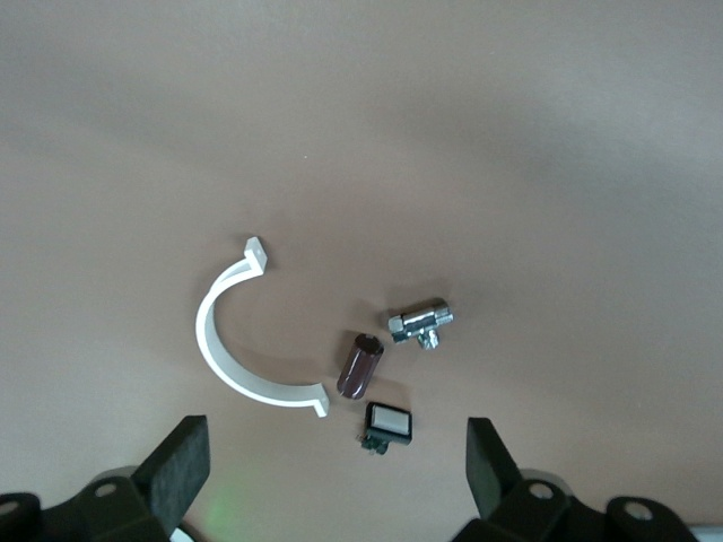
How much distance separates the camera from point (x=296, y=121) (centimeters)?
33.0cm or so.
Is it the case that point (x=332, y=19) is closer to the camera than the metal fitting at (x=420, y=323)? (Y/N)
Y
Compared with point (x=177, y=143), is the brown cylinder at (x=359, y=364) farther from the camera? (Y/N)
Y
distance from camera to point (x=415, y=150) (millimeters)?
Point (x=415, y=150) sits about 338mm away.
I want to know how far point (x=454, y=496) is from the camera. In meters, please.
About 0.542m.
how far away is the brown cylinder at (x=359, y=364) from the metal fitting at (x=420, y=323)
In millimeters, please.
My estimate is 71mm.
